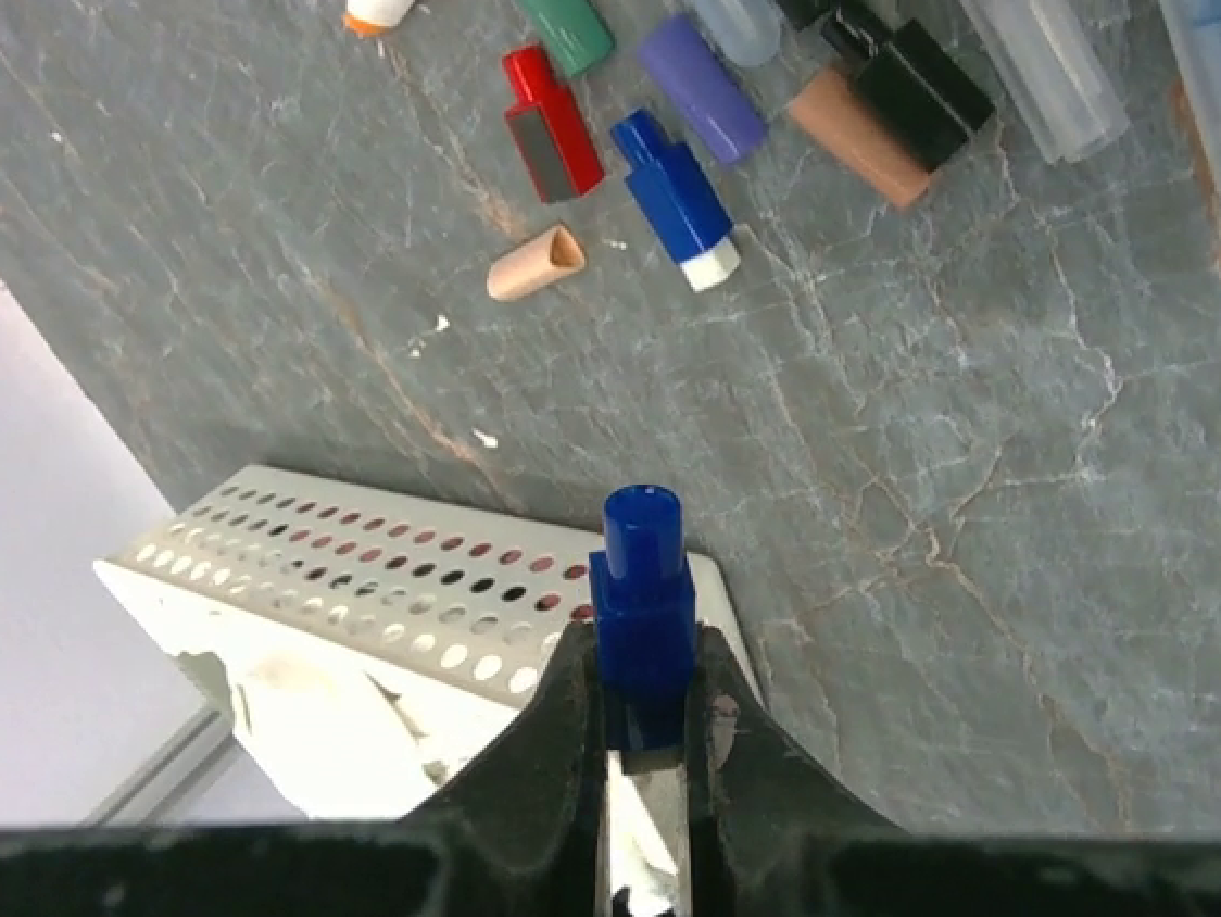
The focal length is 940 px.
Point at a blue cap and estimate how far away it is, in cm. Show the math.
Pixel: (639, 568)
Endpoints: (594, 606), (694, 596)
Apparent size = sqrt((694 - 594)**2 + (606 - 596)**2) = 100 px
Real size ~ 1.2 cm
Depth = focal length * real size / apparent size = 940 * 1.2 / 100 = 11.3 cm
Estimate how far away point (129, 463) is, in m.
0.56
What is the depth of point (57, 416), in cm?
52.8
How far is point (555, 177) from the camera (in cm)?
22.3
